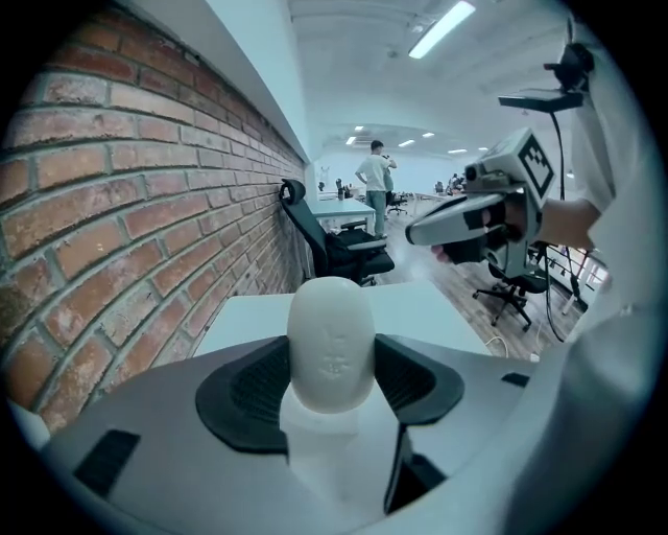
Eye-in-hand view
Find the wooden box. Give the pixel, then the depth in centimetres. I can't see the wooden box here.
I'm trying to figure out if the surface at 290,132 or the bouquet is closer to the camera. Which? I can't answer that: there isn't a bouquet in the photo.
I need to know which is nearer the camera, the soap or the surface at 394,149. the soap
